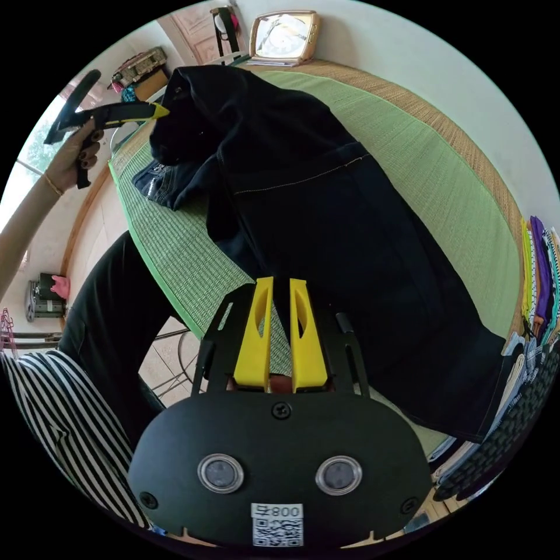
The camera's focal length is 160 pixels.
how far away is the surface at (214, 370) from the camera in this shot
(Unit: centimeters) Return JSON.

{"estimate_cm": 6.1}

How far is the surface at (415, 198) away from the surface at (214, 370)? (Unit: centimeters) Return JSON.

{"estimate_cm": 27.8}

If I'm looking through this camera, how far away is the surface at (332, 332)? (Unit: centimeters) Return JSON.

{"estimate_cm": 7.9}

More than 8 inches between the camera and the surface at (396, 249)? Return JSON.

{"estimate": false}

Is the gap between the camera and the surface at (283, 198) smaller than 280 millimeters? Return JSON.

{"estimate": true}

